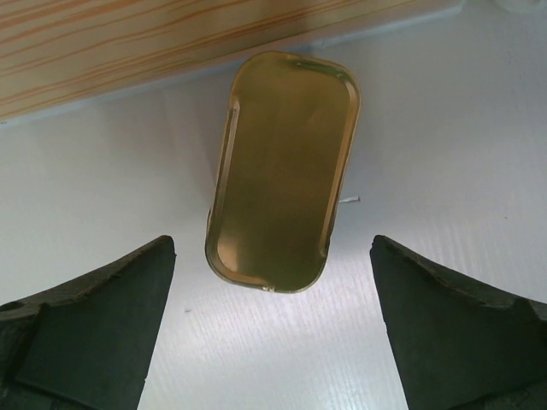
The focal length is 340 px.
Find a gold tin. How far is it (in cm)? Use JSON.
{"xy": [293, 111], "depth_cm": 12.9}
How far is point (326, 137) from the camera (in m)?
0.130
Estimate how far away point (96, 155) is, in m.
0.183
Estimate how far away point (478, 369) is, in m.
0.072
